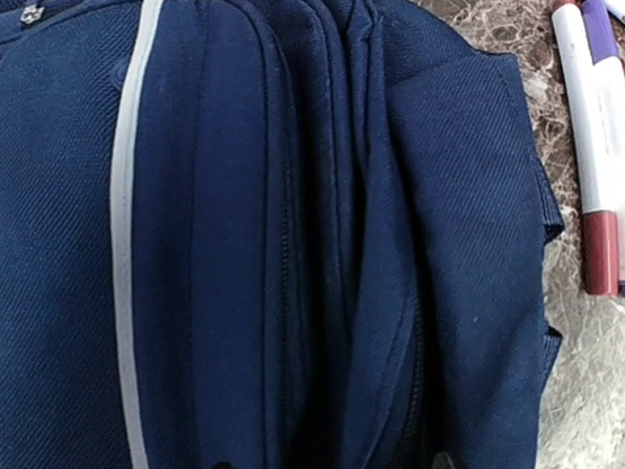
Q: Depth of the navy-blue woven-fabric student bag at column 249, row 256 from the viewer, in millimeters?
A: It's roughly 121 millimeters from the lens.
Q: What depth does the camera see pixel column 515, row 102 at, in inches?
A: Close to 4.8 inches.
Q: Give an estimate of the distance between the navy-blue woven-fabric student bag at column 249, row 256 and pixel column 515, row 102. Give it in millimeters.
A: About 90 millimeters apart.
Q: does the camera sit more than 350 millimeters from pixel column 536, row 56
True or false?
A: False.
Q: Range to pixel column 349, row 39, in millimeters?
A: 137 millimeters or so.
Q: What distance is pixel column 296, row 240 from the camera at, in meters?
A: Somewhere near 0.124 meters.
